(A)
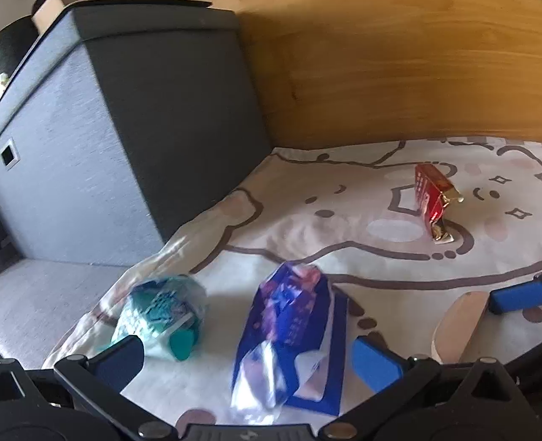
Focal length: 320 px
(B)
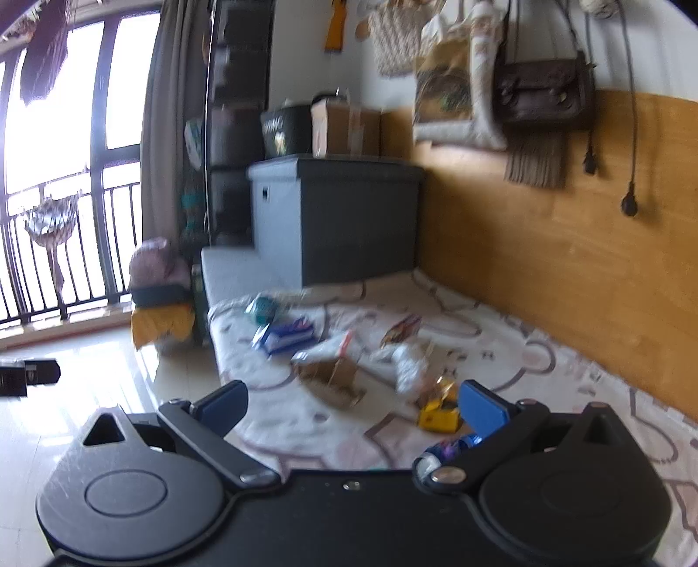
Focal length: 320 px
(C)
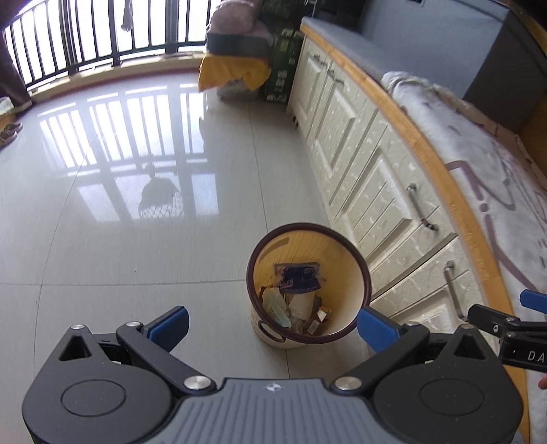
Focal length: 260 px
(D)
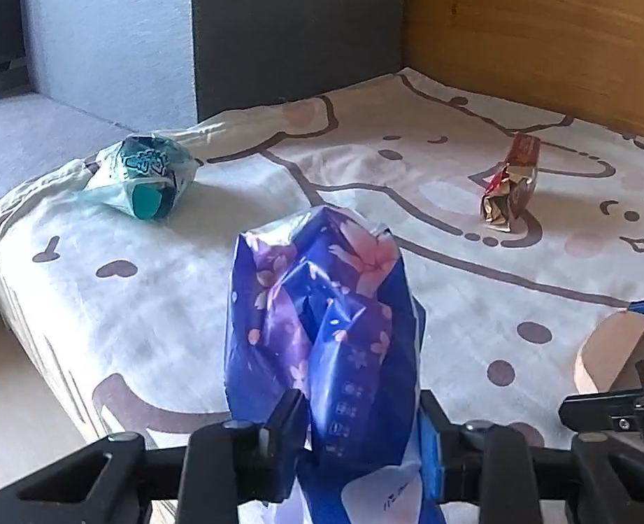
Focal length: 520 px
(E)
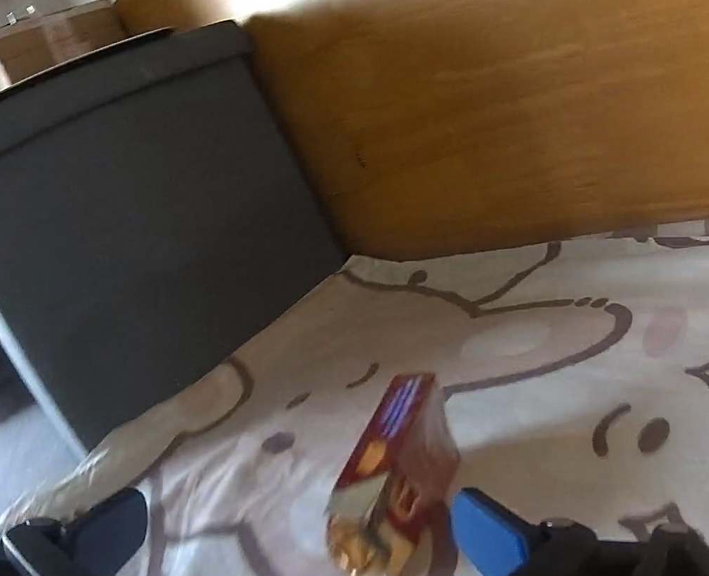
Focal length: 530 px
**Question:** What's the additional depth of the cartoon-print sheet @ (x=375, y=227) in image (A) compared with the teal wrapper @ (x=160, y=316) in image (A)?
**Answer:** 136 millimetres

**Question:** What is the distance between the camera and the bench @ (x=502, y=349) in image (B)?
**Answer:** 597 millimetres

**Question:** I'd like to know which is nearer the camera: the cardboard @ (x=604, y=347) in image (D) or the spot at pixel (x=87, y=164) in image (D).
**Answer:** The cardboard @ (x=604, y=347) in image (D)

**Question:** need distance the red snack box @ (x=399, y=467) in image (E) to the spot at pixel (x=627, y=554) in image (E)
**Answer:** 132 millimetres

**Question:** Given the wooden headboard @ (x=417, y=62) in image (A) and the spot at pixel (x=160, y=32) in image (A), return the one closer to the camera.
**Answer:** The spot at pixel (x=160, y=32) in image (A)

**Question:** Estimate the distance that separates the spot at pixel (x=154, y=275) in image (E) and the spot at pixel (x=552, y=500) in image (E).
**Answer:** 385 millimetres

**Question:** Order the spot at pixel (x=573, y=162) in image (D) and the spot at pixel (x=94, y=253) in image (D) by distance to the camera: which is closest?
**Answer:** The spot at pixel (x=94, y=253) in image (D)

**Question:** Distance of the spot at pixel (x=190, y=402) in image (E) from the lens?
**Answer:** 443 millimetres

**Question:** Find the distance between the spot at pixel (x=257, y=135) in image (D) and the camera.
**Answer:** 537 millimetres

